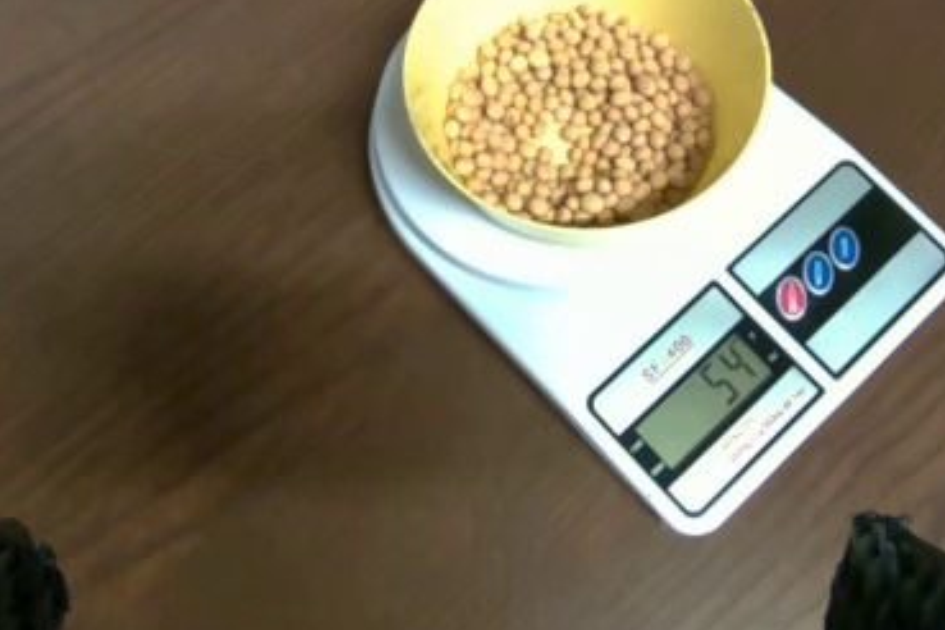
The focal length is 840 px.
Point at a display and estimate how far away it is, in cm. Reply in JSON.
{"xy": [710, 395], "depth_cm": 29.7}
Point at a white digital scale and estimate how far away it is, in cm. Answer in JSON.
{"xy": [697, 341], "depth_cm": 30.1}
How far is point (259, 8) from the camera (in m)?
0.396
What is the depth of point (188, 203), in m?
0.362
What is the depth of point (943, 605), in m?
0.080
